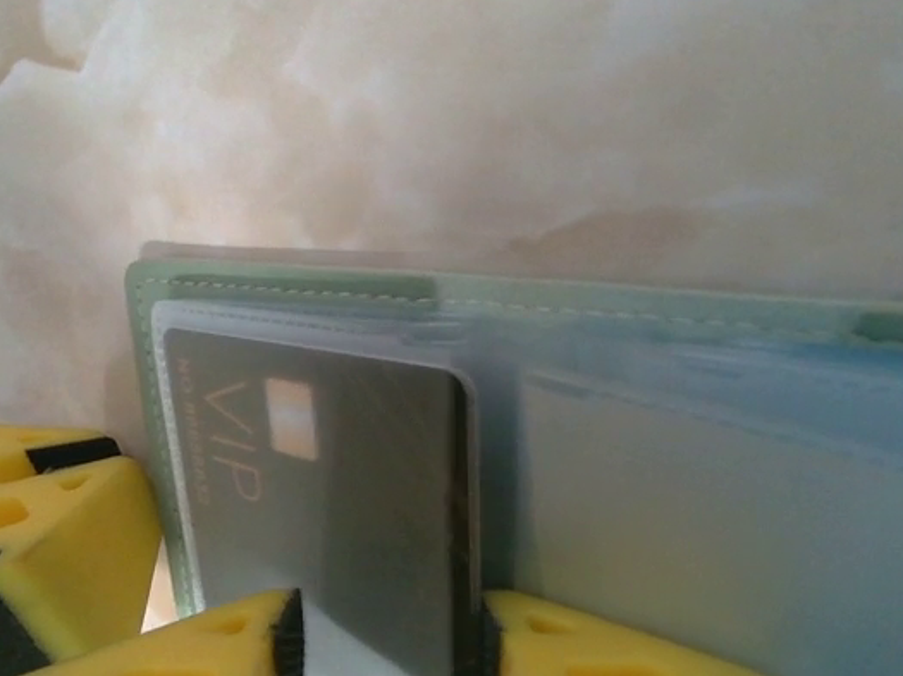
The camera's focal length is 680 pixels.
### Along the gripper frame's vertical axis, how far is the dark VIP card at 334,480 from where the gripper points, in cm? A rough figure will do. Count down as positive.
-2

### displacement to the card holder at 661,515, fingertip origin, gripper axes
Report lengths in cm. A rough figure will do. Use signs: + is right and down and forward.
(3, -2, 0)

